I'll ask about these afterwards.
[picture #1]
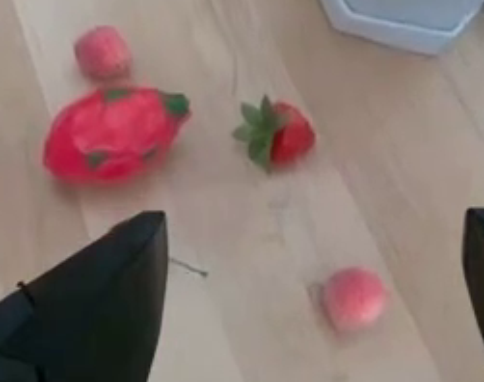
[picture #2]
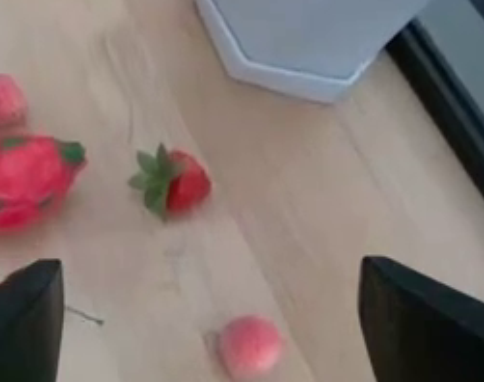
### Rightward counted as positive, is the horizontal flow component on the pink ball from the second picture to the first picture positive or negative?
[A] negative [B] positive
[B] positive

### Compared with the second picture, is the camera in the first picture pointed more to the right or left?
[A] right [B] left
[B] left

